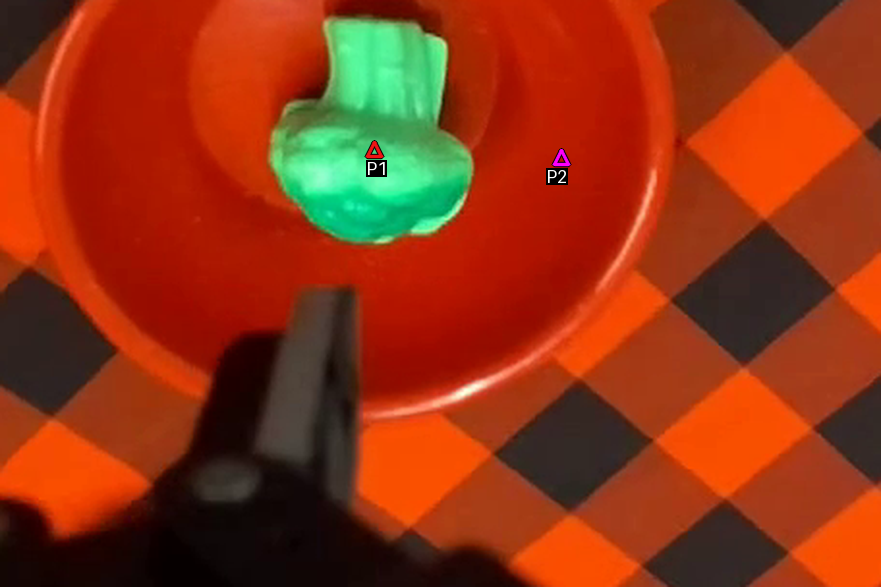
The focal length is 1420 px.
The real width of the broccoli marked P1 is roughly five centimetres.
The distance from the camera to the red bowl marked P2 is forty centimetres.
